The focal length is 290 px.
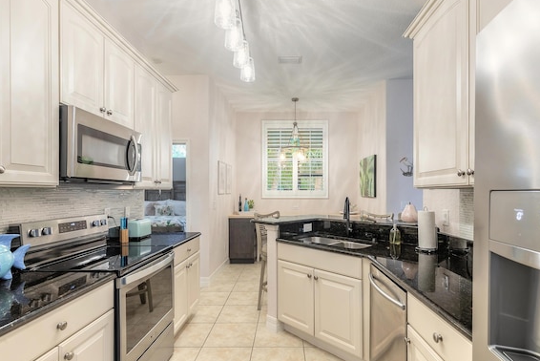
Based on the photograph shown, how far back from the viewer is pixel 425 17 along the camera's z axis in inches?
68.8

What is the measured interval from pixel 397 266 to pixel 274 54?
2.86 meters

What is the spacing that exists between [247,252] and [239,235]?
0.34 metres

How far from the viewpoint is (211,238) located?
4223 millimetres

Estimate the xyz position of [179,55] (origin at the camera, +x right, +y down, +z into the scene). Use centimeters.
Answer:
(-108, -150, 359)

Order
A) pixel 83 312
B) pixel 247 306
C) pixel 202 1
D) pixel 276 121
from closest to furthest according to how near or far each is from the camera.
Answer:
pixel 83 312, pixel 202 1, pixel 247 306, pixel 276 121

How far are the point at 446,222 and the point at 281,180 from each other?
13.7ft

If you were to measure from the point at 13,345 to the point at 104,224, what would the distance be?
5.04 ft

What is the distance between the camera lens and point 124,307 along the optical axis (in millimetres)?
1666

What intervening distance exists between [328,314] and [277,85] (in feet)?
11.4

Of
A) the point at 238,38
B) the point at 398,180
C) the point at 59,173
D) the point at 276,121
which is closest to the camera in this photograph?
the point at 59,173

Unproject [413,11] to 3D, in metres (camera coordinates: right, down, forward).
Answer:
(1.34, -1.56, 2.65)

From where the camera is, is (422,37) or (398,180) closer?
(422,37)

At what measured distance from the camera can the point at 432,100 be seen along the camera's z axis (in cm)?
167

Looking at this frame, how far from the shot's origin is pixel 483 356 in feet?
2.19

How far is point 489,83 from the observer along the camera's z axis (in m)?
0.66

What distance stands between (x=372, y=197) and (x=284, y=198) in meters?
1.92

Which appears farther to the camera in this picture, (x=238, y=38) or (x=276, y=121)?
(x=276, y=121)

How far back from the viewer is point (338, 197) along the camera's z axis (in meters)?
6.02

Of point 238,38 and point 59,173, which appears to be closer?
point 59,173

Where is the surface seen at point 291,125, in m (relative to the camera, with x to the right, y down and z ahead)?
(0.47, -1.16, 6.15)

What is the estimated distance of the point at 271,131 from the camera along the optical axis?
20.2 ft

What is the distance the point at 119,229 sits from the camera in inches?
102
